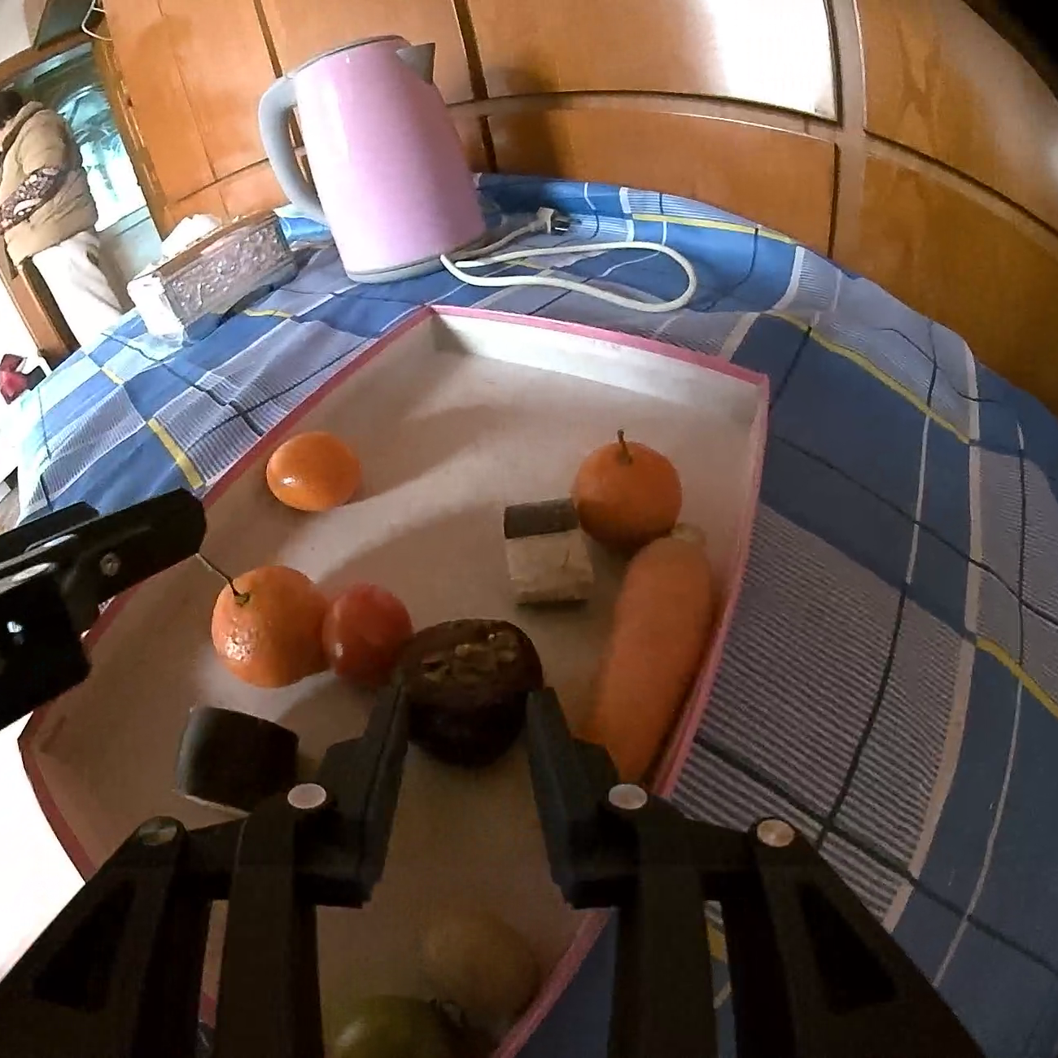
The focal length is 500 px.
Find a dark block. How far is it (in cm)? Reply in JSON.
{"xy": [235, 752], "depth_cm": 11.3}
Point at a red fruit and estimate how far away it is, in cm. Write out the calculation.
Position in the image: (365, 622)
Edge pixels: (338, 675), (388, 591)
Apparent span = sqrt((388 - 338)**2 + (675 - 591)**2) = 98 px
Real span ~ 2.9 cm
Depth = focal length * real span / apparent span = 500 * 2.9 / 98 = 14.8 cm
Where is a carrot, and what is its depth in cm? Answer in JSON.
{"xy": [652, 642], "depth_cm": 12.3}
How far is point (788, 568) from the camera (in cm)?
15.9
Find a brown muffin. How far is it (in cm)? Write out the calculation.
Position in the image: (471, 675)
Edge pixels: (461, 619), (487, 764)
Apparent span = sqrt((487 - 461)**2 + (764 - 619)**2) = 147 px
Real span ~ 4.0 cm
Depth = focal length * real span / apparent span = 500 * 4.0 / 147 = 13.6 cm
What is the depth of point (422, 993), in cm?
9.5
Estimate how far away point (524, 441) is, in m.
0.21
